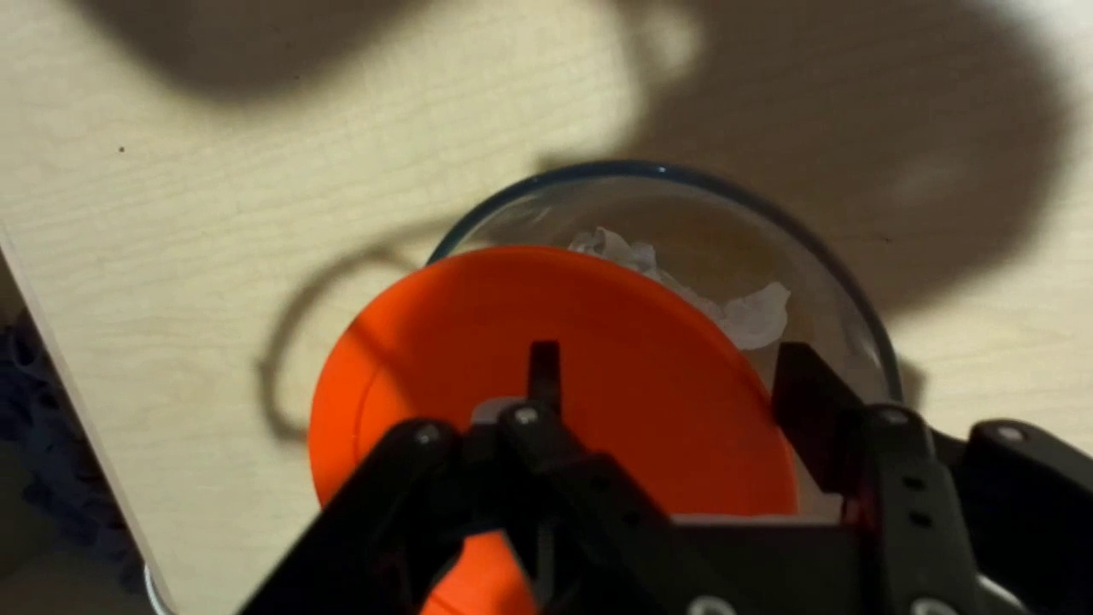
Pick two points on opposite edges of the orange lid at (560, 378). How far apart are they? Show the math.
True size ≈ 11.9 cm
Opposite edges: (322, 372), (762, 384)
Size in pixels = √((762 − 322)² + (384 − 372)²) = 440 px
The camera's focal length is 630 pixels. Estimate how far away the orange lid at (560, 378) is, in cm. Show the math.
Depth = focal length × true size / size in pixels = 630 × 11.9 / 440 = 17.0 cm
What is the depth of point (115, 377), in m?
0.369
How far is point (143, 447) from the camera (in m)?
0.384
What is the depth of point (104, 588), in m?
0.784
